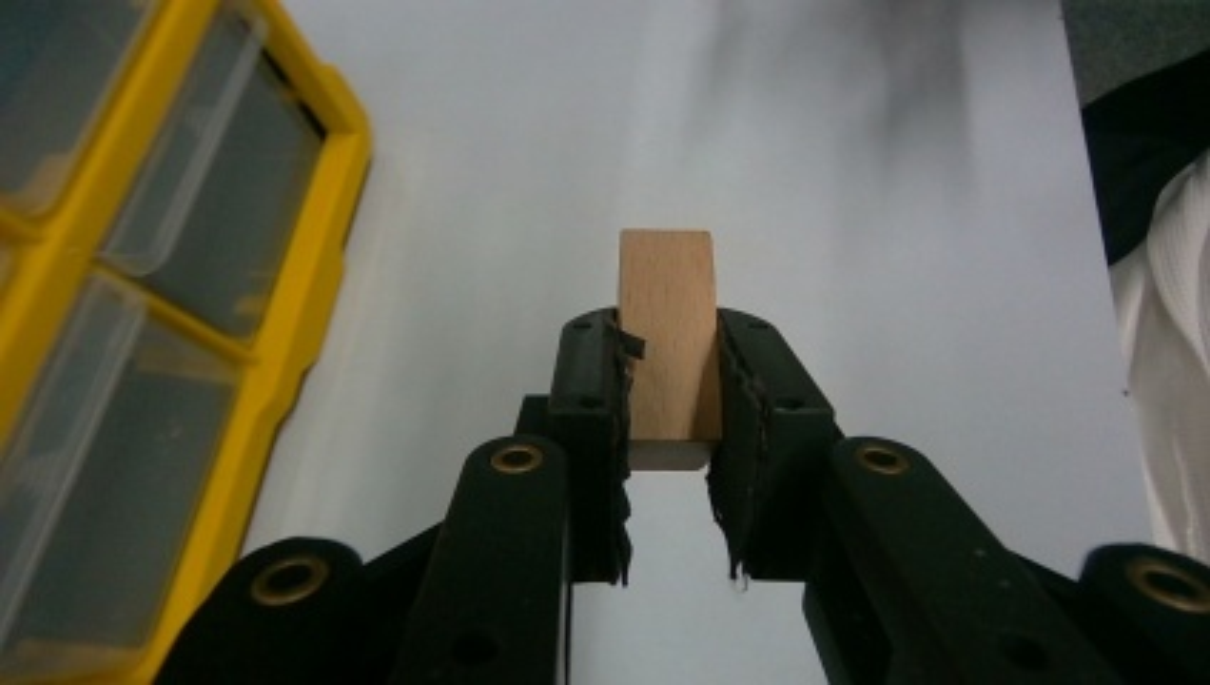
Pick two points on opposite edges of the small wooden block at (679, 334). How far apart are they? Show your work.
Physical size ≈ 1.1 cm
Opposite edges: (641, 336), (715, 333)
Apparent size = √((715 - 641)² + (336 - 333)²) = 74 px
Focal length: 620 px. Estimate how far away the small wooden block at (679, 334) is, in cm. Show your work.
Distance = focal length · physical size / apparent size = 620 · 1.1 / 74 = 9.2 cm
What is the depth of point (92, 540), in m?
0.192
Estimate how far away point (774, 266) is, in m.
0.276
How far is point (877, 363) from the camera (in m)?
0.255
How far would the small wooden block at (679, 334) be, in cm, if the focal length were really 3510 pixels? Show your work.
Distance = focal length · physical size / apparent size = 3510 · 1.1 / 74 = 52.2 cm
